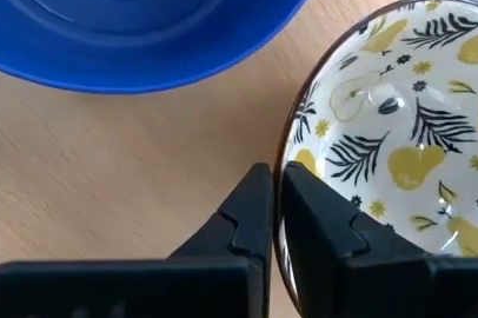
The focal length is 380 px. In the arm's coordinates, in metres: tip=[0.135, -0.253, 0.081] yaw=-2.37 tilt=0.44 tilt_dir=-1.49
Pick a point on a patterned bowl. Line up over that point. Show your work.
Patterned bowl: at (426, 130)
Spot straight below the gripper: (230, 154)
Offset right in the image ≈ 0.071 m
Offset up in the image ≈ 0.011 m
Image right, in the arm's axes = (cos(yaw), sin(yaw)) = (cos(-2.37), sin(-2.37)) = (-0.717, -0.697)
Image up, in the arm's axes = (-sin(yaw), cos(yaw)) = (0.697, -0.717)
Move = offset right × image right + offset up × image up = 0.071 × (-0.717, -0.697) + 0.011 × (0.697, -0.717) = (-0.043, -0.057) m
Target = tip + move = (0.135, -0.253) + (-0.043, -0.057) = (0.092, -0.310) m
Length of the move = √((-0.043)² + (-0.057)²) = 0.071 m
Lined up already (within 0.02 m)? 0.071 ≥ 0.02, so no
